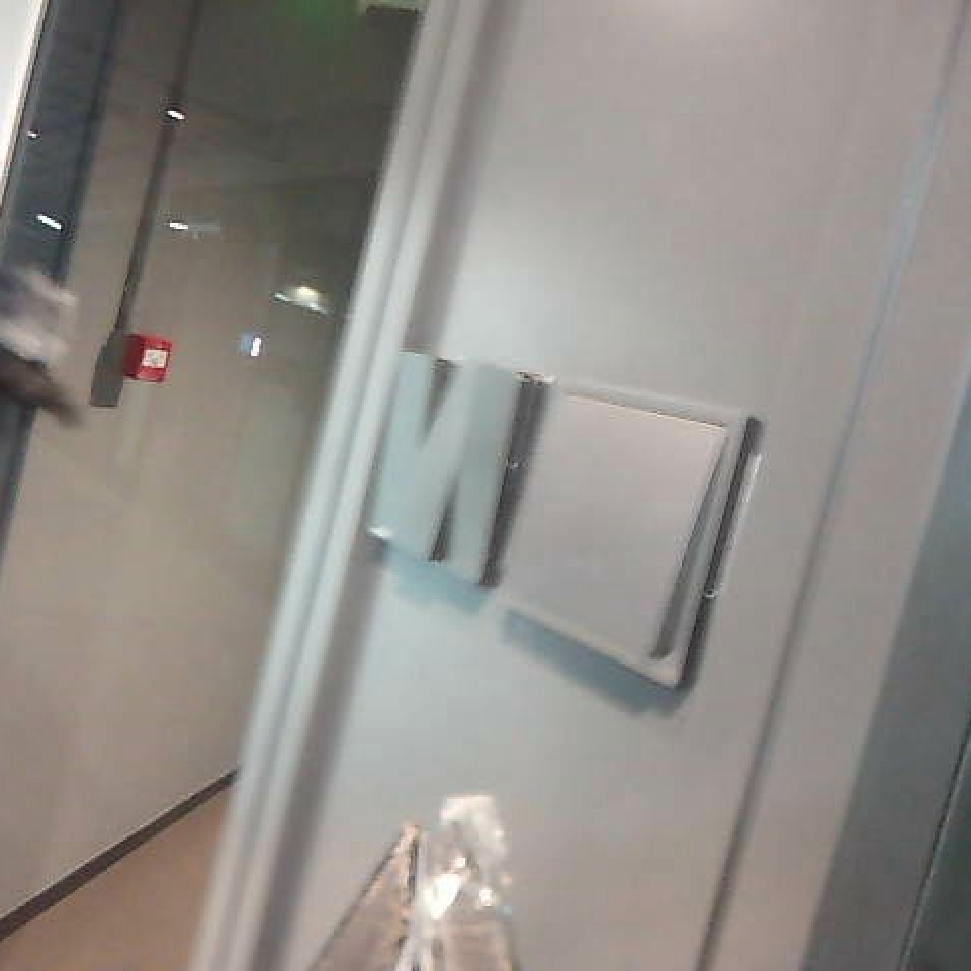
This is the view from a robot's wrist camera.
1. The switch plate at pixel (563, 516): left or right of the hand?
Right.
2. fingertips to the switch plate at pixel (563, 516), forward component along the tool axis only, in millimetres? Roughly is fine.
203 millimeters.
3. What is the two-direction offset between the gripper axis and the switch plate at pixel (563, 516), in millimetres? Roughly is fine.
Right by 19 millimeters / down by 95 millimeters.
